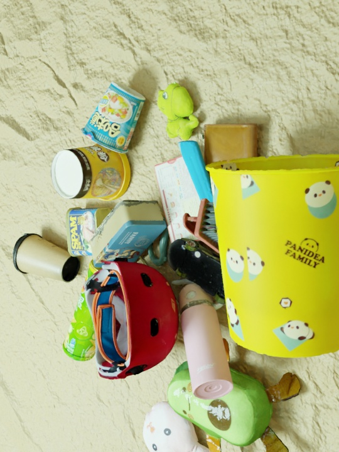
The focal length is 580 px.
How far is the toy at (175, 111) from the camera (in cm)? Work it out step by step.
Edges: (169, 84), (188, 139)
Physical size across the line of sight ≈ 10.5 cm
Size in the image = √((188 − 169)² + (139 − 84)²) = 58 px
Depth = focal length × physical size ÷ size in the image = 580 × 10.5 ÷ 58 = 105.0 cm
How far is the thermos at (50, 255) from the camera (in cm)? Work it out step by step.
Edges: (13, 250), (80, 264)
Physical size across the line of sight ≈ 14.9 cm
Size in the image = √((80 − 13)² + (264 − 250)²) = 68 px
Depth = focal length × physical size ÷ size in the image = 580 × 14.9 ÷ 68 = 127.1 cm
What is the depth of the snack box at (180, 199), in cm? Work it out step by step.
Edges: (175, 157), (194, 239)
Physical size across the line of sight ≈ 15.0 cm
Size in the image = √((194 − 175)² + (239 − 157)²) = 84 px
Depth = focal length × physical size ÷ size in the image = 580 × 15.0 ÷ 84 = 103.6 cm
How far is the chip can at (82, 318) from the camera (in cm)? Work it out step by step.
Edges: (91, 261), (87, 360)
Physical size across the line of sight ≈ 20.2 cm
Size in the image = √((91 − 87)² + (360 − 261)²) = 99 px
Depth = focal length × physical size ÷ size in the image = 580 × 20.2 ÷ 99 = 118.3 cm
